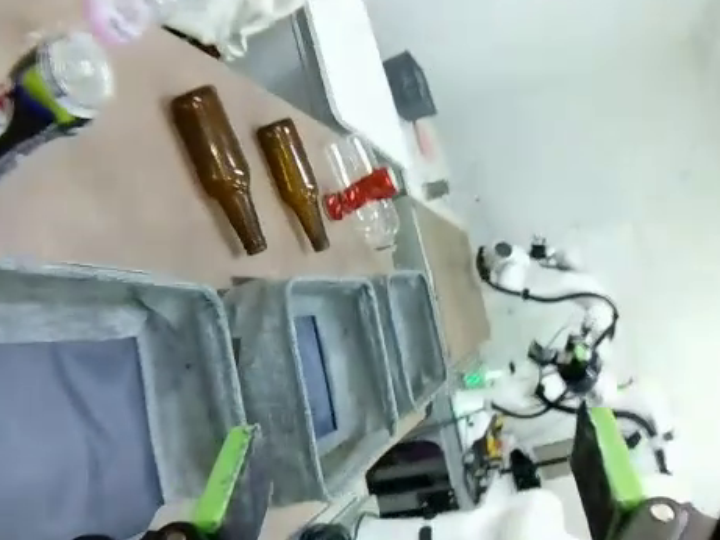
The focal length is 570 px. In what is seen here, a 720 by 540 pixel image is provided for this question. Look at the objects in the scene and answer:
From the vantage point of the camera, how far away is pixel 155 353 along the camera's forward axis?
44.8cm

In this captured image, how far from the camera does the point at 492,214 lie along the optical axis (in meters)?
3.45

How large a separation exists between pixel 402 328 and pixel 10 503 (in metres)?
0.86

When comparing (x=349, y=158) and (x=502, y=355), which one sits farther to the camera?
(x=502, y=355)

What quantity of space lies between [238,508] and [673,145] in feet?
11.87

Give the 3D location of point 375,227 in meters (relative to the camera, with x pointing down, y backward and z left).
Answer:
(-0.086, -1.133, -0.032)

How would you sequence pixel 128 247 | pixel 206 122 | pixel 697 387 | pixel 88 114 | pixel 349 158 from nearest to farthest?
pixel 88 114, pixel 128 247, pixel 206 122, pixel 349 158, pixel 697 387

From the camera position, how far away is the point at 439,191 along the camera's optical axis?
2293mm

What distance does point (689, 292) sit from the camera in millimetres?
2943

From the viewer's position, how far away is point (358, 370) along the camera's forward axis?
0.77 m

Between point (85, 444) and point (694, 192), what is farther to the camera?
point (694, 192)

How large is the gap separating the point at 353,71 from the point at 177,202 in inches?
37.93

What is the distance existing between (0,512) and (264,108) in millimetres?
662

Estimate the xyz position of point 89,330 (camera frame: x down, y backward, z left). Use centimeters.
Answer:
(4.5, -39.0, 20.2)

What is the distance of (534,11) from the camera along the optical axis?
8.559 ft

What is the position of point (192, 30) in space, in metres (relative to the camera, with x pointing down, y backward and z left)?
(-0.326, -0.696, 0.221)

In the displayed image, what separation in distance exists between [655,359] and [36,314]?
3.33 meters

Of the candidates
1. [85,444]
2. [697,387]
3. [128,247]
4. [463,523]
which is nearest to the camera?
[85,444]

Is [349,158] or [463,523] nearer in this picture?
[463,523]

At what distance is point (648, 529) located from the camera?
0.273ft

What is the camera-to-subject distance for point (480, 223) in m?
3.48

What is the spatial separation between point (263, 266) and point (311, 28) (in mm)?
739

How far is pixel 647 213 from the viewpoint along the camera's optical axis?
308.3 cm
